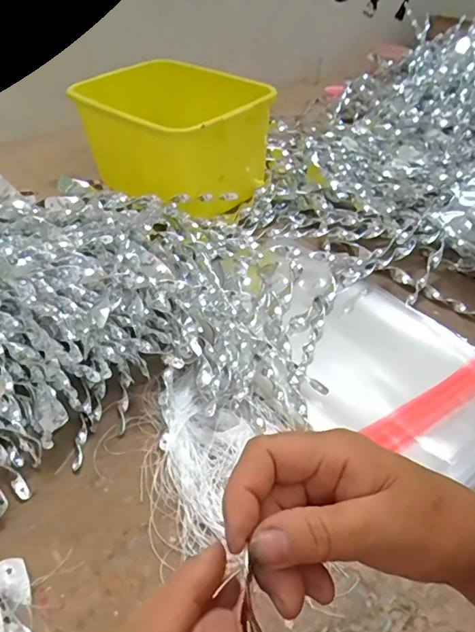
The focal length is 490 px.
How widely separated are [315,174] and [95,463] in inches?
24.31

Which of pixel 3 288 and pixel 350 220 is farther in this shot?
pixel 350 220

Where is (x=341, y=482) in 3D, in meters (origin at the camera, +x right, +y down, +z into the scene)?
(0.046, 0.074, 0.217)

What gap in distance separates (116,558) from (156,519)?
45mm

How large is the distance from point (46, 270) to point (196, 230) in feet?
0.83

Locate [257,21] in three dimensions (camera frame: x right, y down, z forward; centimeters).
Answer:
(6.8, -100.5, 167.1)

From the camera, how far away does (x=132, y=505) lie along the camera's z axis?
444 mm

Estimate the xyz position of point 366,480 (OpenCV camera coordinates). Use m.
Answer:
(0.056, 0.071, 0.213)

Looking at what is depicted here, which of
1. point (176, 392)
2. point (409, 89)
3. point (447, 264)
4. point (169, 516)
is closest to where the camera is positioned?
point (169, 516)

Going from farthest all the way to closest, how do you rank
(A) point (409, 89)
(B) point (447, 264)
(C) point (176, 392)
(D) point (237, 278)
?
(A) point (409, 89)
(B) point (447, 264)
(D) point (237, 278)
(C) point (176, 392)

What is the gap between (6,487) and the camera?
449mm

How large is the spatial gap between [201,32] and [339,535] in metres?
1.92

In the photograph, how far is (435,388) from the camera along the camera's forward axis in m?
0.55

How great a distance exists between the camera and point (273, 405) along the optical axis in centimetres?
52.9

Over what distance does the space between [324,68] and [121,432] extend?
163.4 cm

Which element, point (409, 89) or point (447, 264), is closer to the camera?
point (447, 264)

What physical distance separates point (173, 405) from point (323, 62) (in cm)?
159.1

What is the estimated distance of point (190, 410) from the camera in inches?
20.57

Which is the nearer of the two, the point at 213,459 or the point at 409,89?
the point at 213,459

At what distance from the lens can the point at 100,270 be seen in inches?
23.25

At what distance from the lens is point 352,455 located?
0.712 ft

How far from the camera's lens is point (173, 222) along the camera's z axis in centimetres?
76.2

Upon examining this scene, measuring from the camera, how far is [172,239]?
72.1 centimetres
